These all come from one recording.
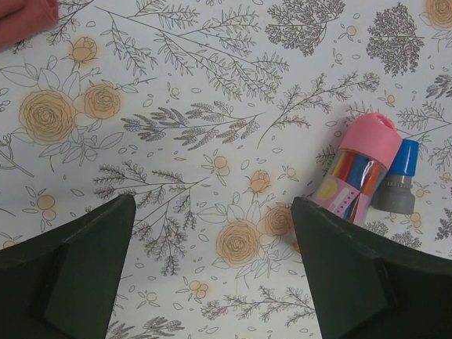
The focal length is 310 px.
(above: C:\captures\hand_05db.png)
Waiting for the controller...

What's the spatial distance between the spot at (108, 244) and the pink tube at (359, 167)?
20.0 centimeters.
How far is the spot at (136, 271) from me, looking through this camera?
25.0 centimeters.
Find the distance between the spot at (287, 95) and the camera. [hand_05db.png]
26.3 centimeters.
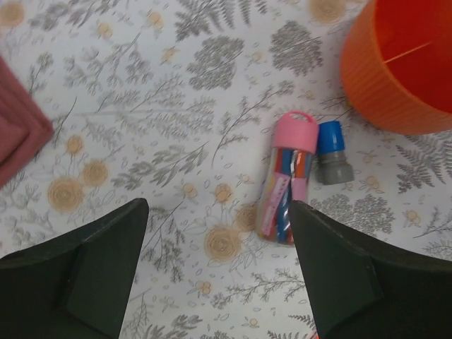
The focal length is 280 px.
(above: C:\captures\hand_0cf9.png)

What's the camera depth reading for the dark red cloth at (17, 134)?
28.2 centimeters.
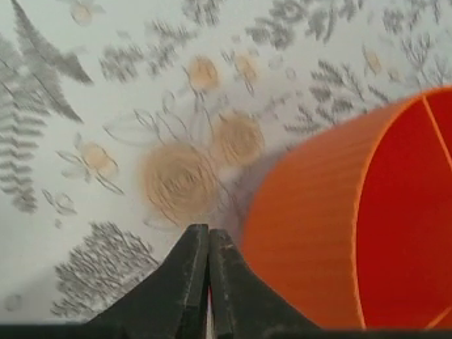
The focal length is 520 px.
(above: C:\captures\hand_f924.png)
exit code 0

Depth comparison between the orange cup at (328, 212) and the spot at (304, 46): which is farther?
The spot at (304, 46).
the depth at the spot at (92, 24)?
23.8 centimeters.
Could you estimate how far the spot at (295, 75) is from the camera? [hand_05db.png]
26.3 centimeters.
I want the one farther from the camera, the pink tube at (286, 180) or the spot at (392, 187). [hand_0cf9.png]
The spot at (392, 187).
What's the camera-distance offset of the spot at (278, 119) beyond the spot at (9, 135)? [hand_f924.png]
7.3 centimeters.
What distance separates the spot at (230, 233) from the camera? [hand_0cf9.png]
30.4 centimeters.
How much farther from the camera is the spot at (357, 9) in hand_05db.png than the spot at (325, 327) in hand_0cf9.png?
17.0 centimeters.
